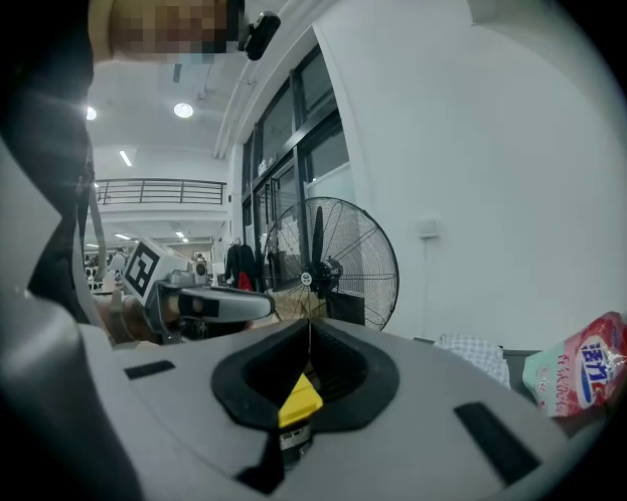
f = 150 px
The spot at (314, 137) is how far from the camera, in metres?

The depth is 1.548 m.

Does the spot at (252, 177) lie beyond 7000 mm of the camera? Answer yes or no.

no

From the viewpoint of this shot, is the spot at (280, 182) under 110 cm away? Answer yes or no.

no

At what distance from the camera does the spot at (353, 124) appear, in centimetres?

The depth is 80.4 cm.

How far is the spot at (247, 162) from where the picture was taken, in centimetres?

Roughly 353.1 cm from the viewpoint.

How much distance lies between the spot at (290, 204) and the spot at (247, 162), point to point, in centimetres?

Around 273.3 cm.

